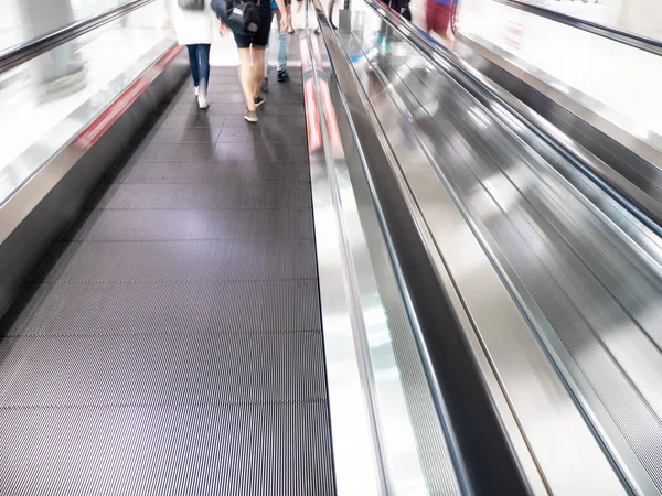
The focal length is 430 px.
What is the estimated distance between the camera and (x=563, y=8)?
9.64 meters

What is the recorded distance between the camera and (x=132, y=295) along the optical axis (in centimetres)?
226

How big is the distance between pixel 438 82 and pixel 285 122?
1.73 m

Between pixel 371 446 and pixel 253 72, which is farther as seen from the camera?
pixel 253 72

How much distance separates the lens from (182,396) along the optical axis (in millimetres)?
1778

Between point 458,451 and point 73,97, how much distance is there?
13.3ft

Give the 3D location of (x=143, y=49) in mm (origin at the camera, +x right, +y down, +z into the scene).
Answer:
(-2353, -2506, 5414)

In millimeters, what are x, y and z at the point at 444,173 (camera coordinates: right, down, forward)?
(850, -560, 3234)

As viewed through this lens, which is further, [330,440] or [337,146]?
[337,146]

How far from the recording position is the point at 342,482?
4.85 ft

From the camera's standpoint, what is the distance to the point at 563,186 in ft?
8.38

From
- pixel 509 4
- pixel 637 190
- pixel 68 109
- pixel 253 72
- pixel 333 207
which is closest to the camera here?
pixel 637 190

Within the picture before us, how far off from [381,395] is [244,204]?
189 cm

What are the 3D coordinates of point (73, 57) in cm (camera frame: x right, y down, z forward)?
(-243, -180, 406)

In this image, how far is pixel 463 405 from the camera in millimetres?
1448

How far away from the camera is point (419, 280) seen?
6.57ft

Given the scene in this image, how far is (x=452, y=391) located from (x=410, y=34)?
4.67 meters

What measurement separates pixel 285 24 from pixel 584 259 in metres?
4.37

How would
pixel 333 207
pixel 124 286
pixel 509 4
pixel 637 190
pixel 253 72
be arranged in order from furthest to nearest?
pixel 509 4 → pixel 253 72 → pixel 333 207 → pixel 124 286 → pixel 637 190

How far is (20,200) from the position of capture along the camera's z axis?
91.0 inches

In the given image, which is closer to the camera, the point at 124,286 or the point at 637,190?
the point at 637,190

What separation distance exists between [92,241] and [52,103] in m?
1.67

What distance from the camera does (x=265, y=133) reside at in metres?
4.19
